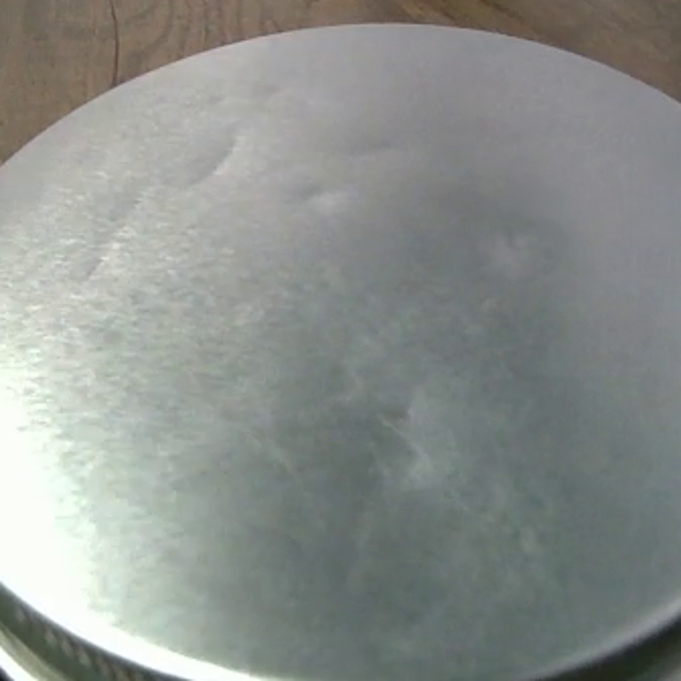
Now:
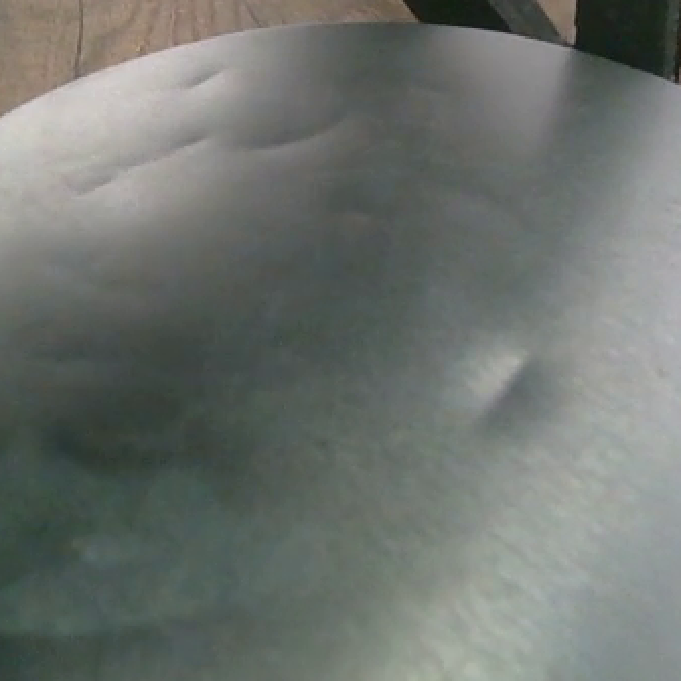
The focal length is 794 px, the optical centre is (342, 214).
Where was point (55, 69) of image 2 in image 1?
[95, 85]
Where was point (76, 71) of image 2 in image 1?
[116, 83]
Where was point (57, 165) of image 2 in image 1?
[135, 172]
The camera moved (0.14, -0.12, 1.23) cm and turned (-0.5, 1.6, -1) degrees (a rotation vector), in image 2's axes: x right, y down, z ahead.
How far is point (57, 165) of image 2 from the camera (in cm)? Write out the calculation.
Same point in image 1: (135, 172)
Lens distortion: small
Corrected for the turn = (135, 172) rotated by (0.5, -1.6, 1) degrees = (112, 161)
Shift in x = 112 - 57 = 55 px
Pixels from centre = 112 - 342 = -230 px
Depth = (focal length * move right - pixels from centre * move ahead) / shift = (794 * 0.14 - (-230) * 1.23) / 55 = (111.16 - (-282.9)) / 55 = 394.06 / 55 = 7.2 cm
